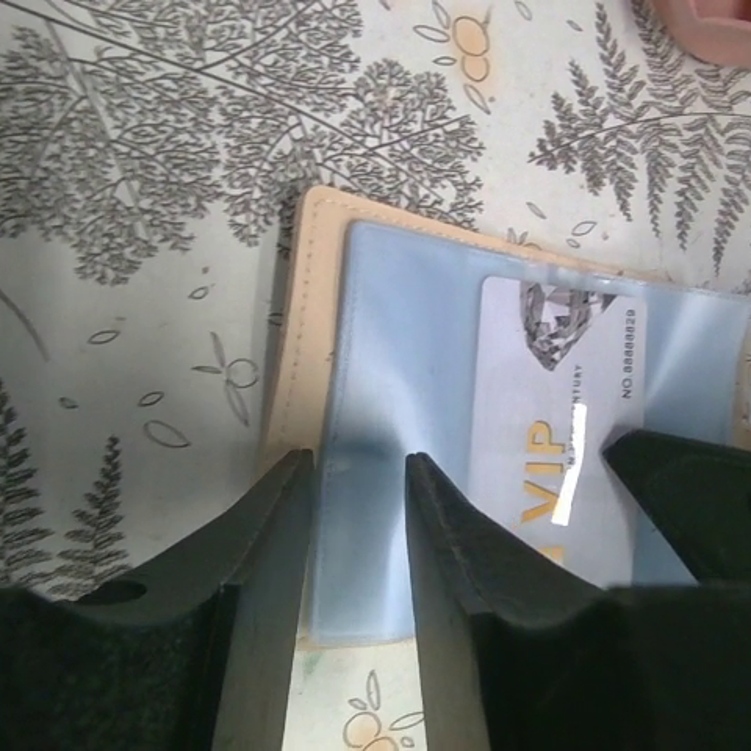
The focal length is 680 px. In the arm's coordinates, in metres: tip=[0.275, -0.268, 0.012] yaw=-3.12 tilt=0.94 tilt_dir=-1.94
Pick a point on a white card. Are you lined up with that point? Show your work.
White card: at (560, 355)
Where the gripper would land if lowered straight down: (342, 462)
Offset right in the image ≈ 0.065 m
Offset up in the image ≈ 0.025 m
Image right, in the arm's axes = (cos(yaw), sin(yaw)) = (cos(-3.12), sin(-3.12)) = (-1.000, -0.022)
Image up, in the arm's axes = (-sin(yaw), cos(yaw)) = (0.022, -1.000)
Move = offset right · image right + offset up · image up = 0.065 · (-1.000, -0.022) + 0.025 · (0.022, -1.000) = (-0.064, -0.026) m
Target = tip + move = (0.275, -0.268) + (-0.064, -0.026) = (0.211, -0.294) m
Distance to move = √((-0.064)² + (-0.026)²) = 0.069 m
Lined up (within 0.02 m)? 0.069 ≥ 0.02, so no
